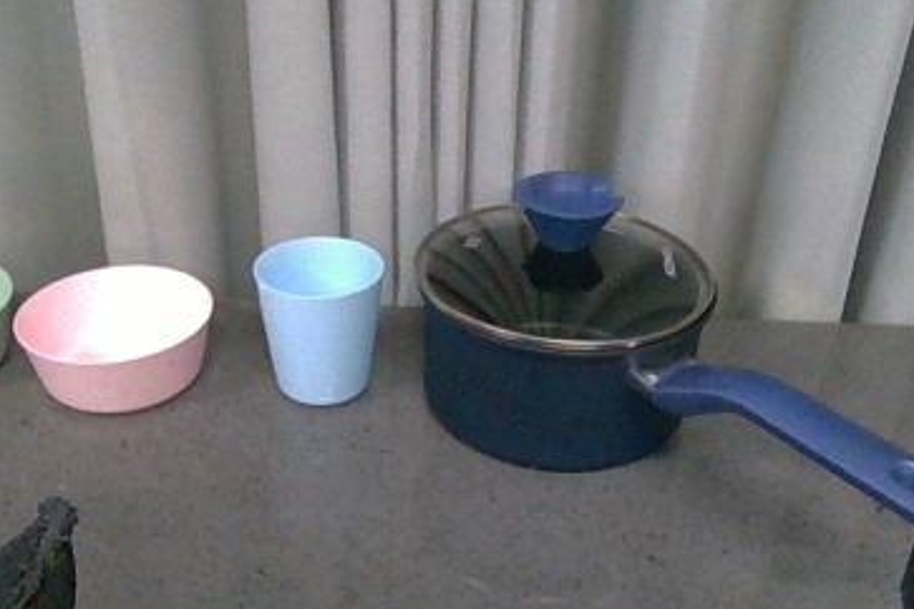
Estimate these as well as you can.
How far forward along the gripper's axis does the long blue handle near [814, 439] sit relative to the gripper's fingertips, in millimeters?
279 mm
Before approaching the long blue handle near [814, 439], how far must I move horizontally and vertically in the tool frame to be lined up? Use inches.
Right 6.8 in and down 7.6 in
